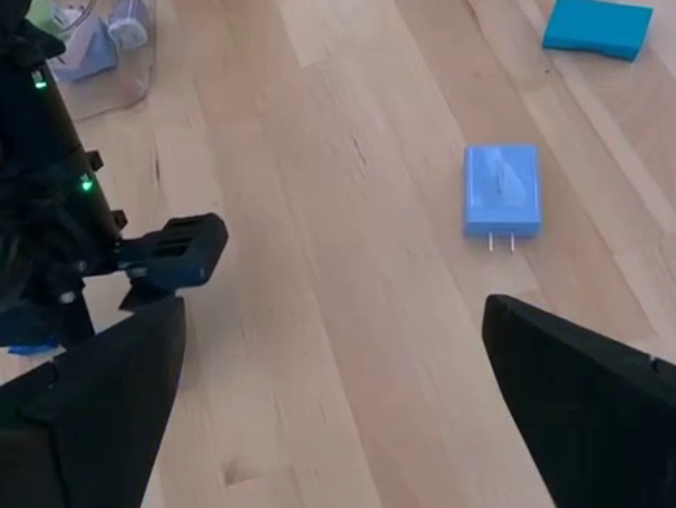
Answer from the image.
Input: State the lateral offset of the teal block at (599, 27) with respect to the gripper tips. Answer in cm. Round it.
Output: right: 21
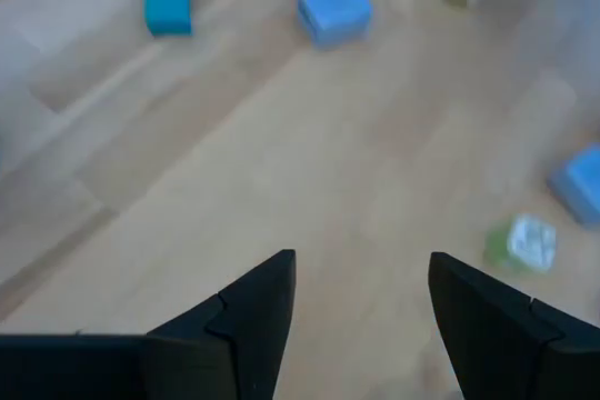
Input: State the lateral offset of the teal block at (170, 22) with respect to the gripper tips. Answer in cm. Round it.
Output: left: 14
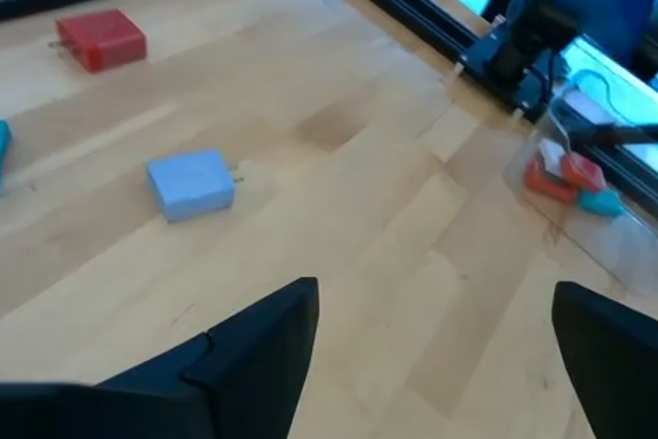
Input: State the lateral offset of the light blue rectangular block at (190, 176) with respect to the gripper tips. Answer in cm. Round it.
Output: left: 17
